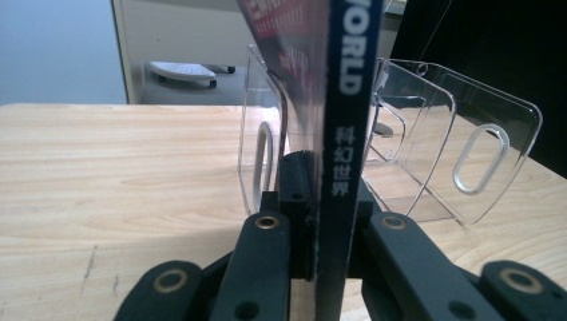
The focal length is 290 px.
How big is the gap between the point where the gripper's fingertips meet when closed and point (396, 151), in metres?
0.367

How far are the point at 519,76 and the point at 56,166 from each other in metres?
1.634

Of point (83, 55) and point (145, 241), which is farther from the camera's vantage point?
point (83, 55)

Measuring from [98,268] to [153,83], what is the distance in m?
1.919

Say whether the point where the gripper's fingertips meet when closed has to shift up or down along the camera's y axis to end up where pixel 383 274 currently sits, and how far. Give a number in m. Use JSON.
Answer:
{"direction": "down", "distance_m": 0.018}

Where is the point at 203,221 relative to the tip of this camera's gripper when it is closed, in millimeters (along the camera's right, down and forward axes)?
(-86, 50, 163)

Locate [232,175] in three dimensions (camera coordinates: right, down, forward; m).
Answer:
(-0.060, 0.018, 0.339)

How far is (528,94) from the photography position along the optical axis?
1226mm

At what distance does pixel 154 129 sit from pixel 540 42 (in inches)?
59.62

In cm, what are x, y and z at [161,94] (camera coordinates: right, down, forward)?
(-76.2, -41.3, 179.8)

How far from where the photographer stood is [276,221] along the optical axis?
74 millimetres

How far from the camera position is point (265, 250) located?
6.3 centimetres

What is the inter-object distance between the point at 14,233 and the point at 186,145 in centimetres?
18.6

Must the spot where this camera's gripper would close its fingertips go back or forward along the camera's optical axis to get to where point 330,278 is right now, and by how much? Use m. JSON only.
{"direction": "back", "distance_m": 0.045}

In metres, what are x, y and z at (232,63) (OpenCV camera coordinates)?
(-0.270, -0.507, 1.511)

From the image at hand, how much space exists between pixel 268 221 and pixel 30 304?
0.221 m

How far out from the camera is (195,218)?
278 millimetres

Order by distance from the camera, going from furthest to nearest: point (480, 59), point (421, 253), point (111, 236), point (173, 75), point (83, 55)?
point (173, 75), point (480, 59), point (83, 55), point (111, 236), point (421, 253)

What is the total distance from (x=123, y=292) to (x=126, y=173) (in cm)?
14.2

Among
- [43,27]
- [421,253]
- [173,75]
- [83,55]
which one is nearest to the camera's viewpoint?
[421,253]

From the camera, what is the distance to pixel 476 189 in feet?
1.040

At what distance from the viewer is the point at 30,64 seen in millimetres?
1221

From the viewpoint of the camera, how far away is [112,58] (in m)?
1.301

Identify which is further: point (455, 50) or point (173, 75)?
point (173, 75)

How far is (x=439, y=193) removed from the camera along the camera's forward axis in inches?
14.71

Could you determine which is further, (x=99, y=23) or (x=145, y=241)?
(x=99, y=23)

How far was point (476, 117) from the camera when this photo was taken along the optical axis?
312 mm
